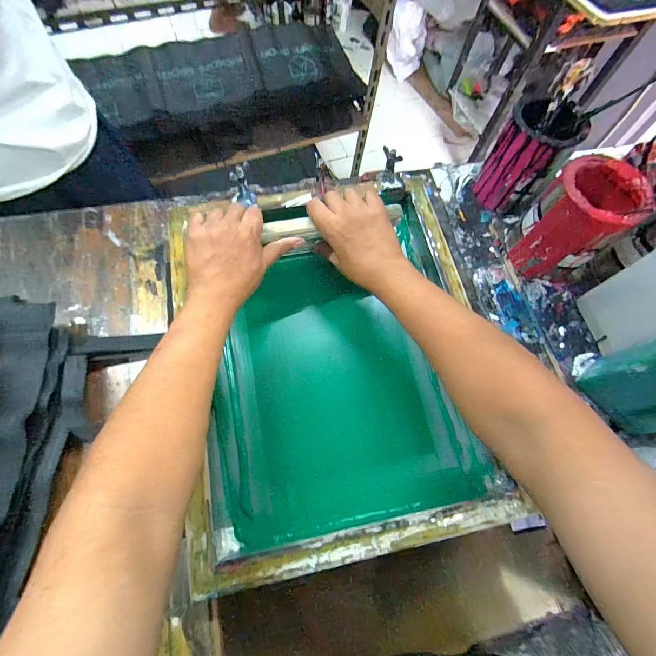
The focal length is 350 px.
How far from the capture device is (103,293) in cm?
52.7

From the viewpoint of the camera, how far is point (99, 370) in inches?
18.57

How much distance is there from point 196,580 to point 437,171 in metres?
0.694

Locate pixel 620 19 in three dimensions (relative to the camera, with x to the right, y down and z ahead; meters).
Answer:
(0.836, -0.883, 1.005)

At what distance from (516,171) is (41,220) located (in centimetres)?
75.2

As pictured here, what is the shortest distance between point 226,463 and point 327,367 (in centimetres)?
18.1

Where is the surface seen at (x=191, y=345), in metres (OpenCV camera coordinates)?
(-0.135, 0.017, 0.350)

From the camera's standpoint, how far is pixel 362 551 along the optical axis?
380 millimetres

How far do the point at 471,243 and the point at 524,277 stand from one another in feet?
0.326

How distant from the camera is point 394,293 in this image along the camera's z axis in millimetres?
399

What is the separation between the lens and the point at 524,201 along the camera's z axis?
57.8cm

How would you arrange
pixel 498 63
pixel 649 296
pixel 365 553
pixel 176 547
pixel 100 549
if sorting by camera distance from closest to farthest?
pixel 100 549, pixel 176 547, pixel 365 553, pixel 649 296, pixel 498 63

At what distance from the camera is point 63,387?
0.441 m

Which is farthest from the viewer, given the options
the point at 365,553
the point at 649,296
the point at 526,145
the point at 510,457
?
the point at 526,145

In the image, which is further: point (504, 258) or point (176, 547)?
point (504, 258)

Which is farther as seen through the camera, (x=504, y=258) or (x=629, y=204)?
(x=504, y=258)

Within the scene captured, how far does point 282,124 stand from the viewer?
1184 millimetres

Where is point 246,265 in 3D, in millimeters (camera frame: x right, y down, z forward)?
(-96, -73, 416)

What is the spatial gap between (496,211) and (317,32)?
1.235m

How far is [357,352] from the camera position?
1.687ft

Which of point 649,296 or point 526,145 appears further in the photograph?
point 526,145

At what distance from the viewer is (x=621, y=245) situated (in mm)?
503

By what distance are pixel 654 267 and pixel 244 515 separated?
56.6 cm
